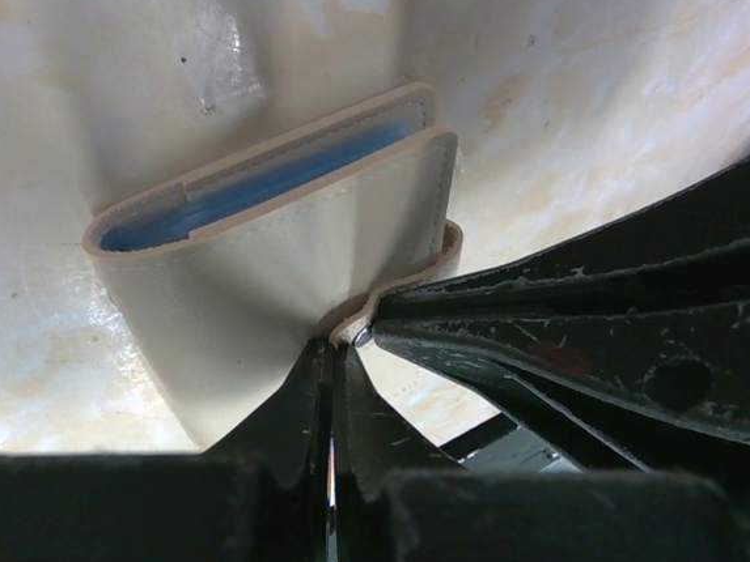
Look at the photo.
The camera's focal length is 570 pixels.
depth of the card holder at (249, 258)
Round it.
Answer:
4 inches
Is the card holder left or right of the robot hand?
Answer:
left
